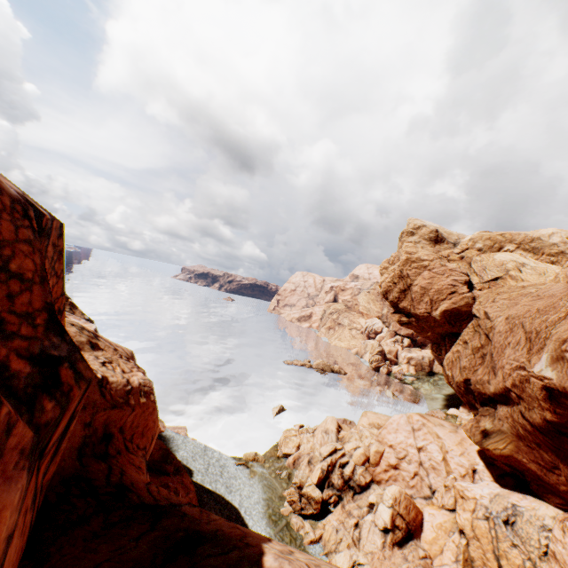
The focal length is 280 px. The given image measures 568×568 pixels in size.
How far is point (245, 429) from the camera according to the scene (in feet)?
133

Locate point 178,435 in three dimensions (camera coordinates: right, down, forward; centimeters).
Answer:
(-1305, 1878, 3525)

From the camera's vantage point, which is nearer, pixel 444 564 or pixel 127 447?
pixel 127 447

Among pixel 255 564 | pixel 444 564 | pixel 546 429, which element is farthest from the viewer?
pixel 444 564

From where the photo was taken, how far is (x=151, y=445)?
1421cm

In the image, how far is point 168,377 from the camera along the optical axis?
5134cm

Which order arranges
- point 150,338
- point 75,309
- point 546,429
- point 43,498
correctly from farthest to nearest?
point 150,338 > point 75,309 > point 546,429 > point 43,498

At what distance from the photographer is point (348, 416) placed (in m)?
51.5

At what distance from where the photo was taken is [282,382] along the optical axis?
61.2 meters

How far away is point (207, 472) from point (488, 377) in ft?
89.5

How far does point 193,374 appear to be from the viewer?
182 feet

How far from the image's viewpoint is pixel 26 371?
14.8 feet

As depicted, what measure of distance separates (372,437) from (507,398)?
1581cm

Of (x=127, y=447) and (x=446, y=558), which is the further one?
(x=446, y=558)

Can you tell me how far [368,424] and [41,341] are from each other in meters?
36.4

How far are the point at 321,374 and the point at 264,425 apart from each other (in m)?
32.3

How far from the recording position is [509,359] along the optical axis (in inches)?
771

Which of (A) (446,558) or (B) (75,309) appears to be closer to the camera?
(A) (446,558)

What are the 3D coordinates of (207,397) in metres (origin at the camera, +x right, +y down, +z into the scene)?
(-12.77, 18.83, 47.25)

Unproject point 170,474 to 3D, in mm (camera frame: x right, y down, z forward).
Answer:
(-9326, 15690, 23406)

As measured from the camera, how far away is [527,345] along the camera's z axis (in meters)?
18.7

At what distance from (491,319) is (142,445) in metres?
27.5

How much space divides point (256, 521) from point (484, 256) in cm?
5671
